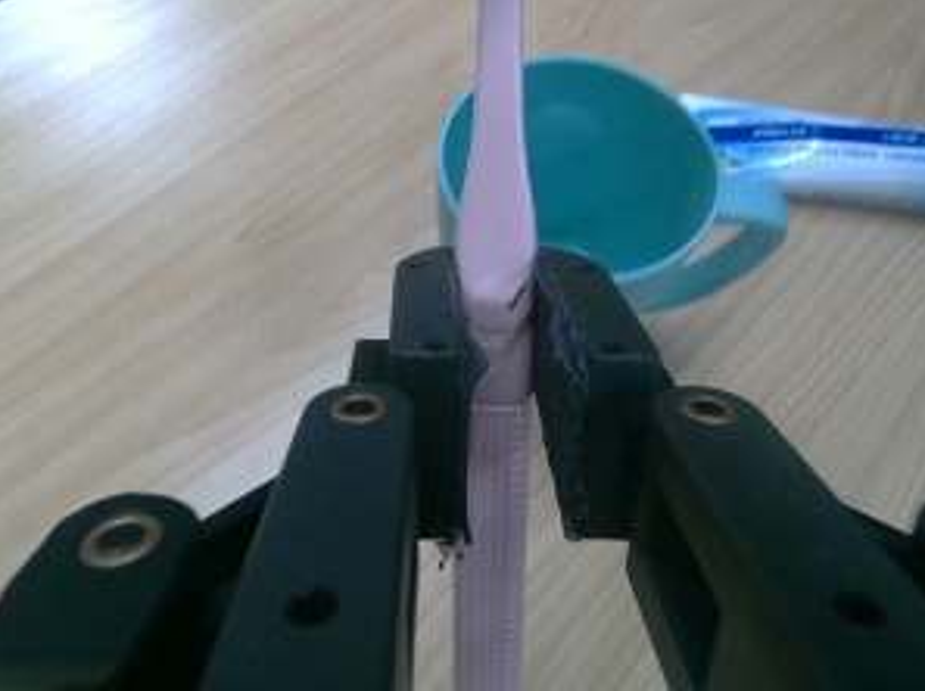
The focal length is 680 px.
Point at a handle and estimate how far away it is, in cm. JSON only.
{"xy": [752, 200], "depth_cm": 21.6}
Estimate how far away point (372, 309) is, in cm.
29.3
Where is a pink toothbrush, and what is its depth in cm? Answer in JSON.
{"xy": [493, 228], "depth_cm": 10.4}
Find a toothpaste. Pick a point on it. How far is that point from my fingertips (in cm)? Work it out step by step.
Where the fingertips would meet: at (512, 329), depth ≈ 11.2 cm
Toothpaste: at (842, 160), depth ≈ 30.9 cm
Forward = object depth - fingertip depth = 30.9 - 11.2 = 19.7 cm
Right of the fingertips ≈ 17.0 cm
Down from the fingertips ≈ -7.5 cm
Distance = sqrt(forward^2 + right^2 + down^2) = sqrt(19.7^2 + 17.0^2 + (-7.5)^2) = 27.1 cm
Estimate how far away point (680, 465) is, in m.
0.069
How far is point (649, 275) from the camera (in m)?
0.187
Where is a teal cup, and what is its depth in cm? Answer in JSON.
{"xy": [636, 191], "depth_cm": 25.4}
